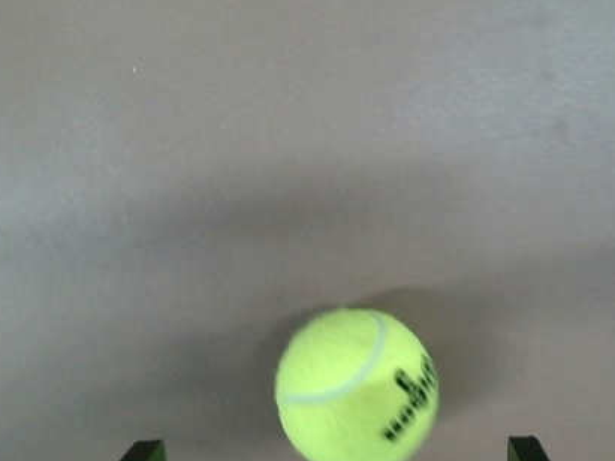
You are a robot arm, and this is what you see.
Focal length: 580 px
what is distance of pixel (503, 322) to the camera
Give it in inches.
10 in
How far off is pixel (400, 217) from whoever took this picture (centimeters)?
26 cm
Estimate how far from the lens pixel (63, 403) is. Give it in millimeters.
303 mm
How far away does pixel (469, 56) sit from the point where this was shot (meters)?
0.25 m
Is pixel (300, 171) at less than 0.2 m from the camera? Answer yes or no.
no
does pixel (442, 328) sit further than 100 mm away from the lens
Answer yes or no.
yes
